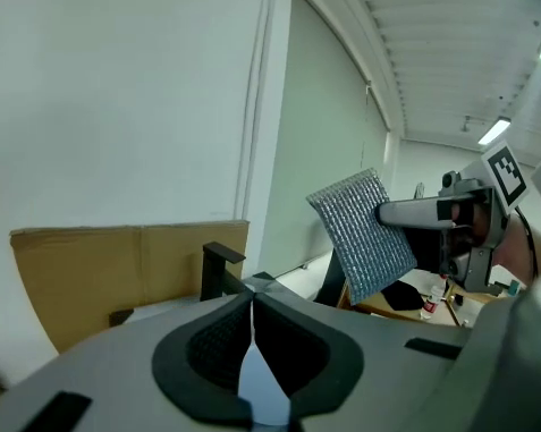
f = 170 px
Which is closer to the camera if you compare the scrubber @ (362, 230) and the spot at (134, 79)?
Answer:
the scrubber @ (362, 230)
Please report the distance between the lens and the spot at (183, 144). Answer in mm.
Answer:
360 mm
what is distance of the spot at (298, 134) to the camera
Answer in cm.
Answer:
92.2 cm
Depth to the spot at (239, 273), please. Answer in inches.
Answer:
22.2 in
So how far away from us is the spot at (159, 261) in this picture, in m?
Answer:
0.354 m
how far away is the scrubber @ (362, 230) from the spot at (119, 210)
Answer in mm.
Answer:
440 mm
